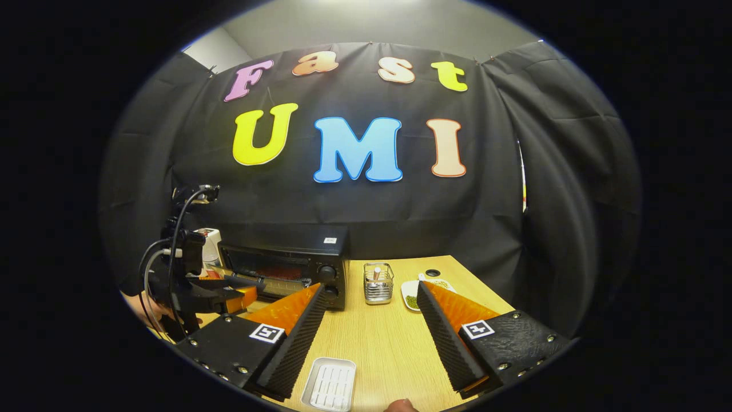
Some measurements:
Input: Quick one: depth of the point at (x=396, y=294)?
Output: 46.8 centimeters
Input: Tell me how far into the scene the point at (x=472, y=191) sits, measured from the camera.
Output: 70.9 centimeters
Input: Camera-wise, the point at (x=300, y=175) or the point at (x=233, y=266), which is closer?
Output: the point at (x=233, y=266)
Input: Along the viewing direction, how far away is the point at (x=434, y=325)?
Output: 9.1 centimeters
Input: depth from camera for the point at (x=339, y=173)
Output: 68.7 centimeters
